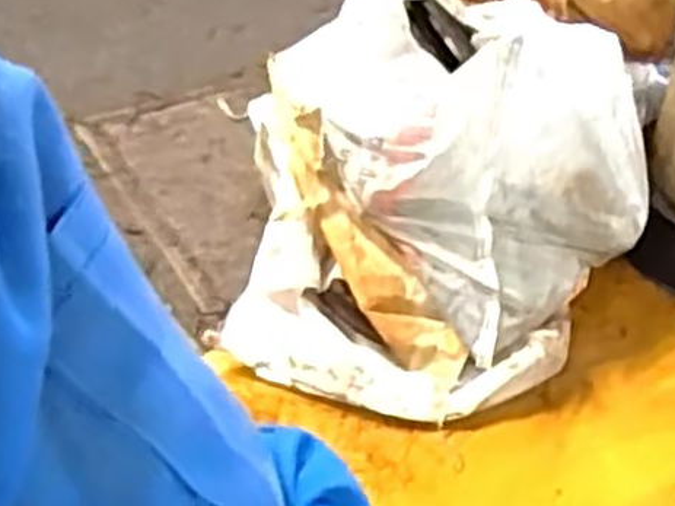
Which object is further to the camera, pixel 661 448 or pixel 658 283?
pixel 658 283

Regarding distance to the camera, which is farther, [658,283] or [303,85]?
[658,283]

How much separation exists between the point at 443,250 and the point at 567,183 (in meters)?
0.163

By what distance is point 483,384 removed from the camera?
1.134m

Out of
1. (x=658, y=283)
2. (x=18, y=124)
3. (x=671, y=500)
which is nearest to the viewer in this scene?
(x=18, y=124)

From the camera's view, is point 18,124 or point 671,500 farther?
point 671,500

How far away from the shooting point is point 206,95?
147.2 centimetres

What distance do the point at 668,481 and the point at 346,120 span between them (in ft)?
1.699

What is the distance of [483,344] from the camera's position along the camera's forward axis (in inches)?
44.86

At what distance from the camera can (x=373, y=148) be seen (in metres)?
1.121

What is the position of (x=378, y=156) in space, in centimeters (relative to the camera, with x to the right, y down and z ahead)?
(4.5, -10.4, 112.1)

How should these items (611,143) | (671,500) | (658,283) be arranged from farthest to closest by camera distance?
1. (658,283)
2. (611,143)
3. (671,500)

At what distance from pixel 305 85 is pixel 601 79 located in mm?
340

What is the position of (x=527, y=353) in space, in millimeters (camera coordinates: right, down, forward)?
(210, 111, 1144)

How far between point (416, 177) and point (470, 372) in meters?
0.222

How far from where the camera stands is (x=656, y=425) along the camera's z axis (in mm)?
1152

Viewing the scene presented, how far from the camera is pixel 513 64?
109.5 centimetres

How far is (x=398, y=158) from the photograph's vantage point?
1115 millimetres

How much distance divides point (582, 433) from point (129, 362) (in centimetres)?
94.4

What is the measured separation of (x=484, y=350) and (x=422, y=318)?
0.253ft

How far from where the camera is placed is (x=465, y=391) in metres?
1.133

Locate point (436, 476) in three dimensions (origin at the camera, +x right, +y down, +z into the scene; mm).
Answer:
(103, 231, 1077)

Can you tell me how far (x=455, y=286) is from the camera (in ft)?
3.751
